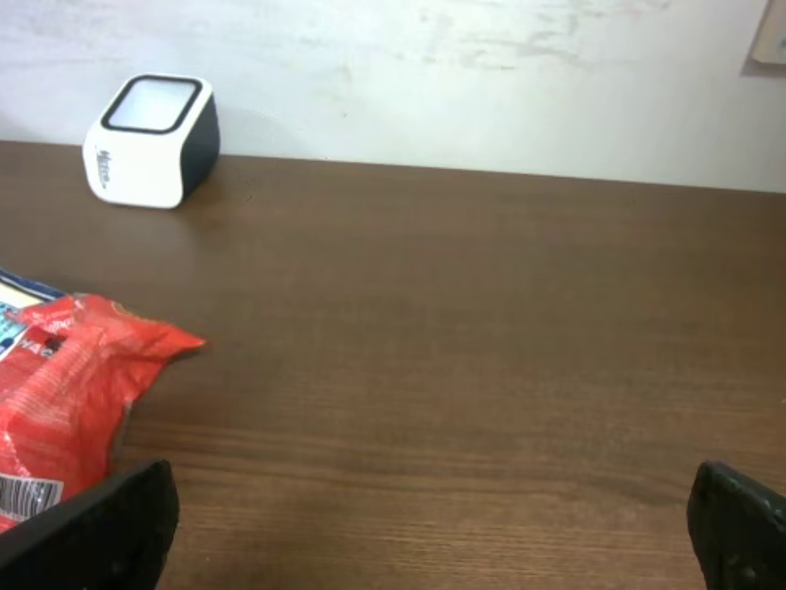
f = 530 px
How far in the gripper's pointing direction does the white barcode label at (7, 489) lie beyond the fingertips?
~0.096 meters
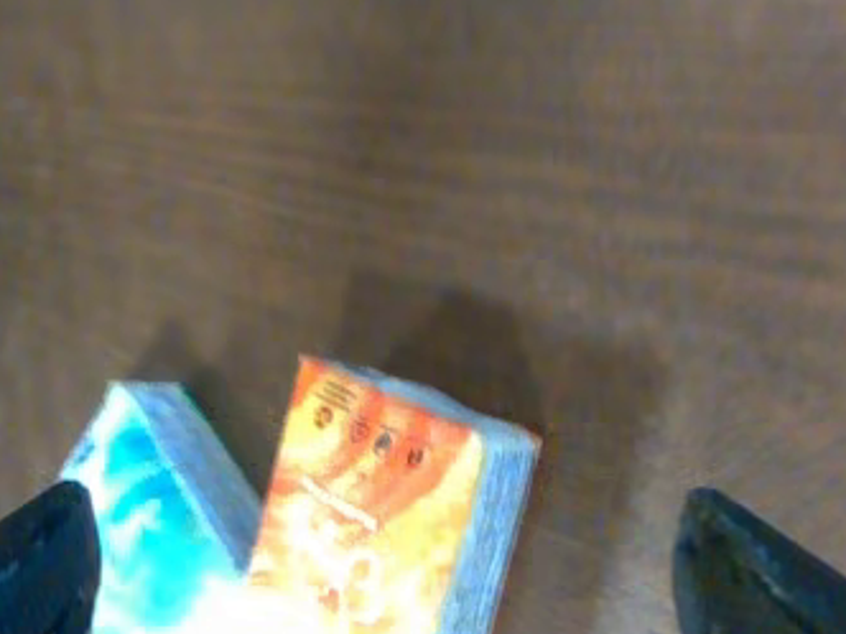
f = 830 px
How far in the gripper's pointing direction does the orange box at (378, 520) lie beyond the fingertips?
~0.049 meters
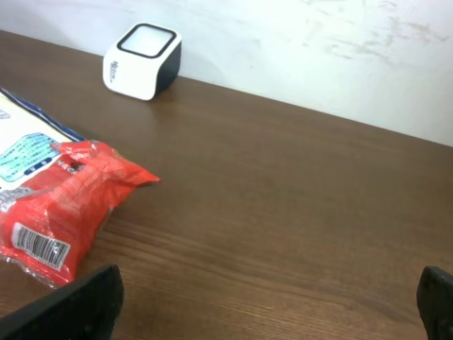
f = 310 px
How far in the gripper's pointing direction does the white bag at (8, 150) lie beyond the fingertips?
~0.199 meters
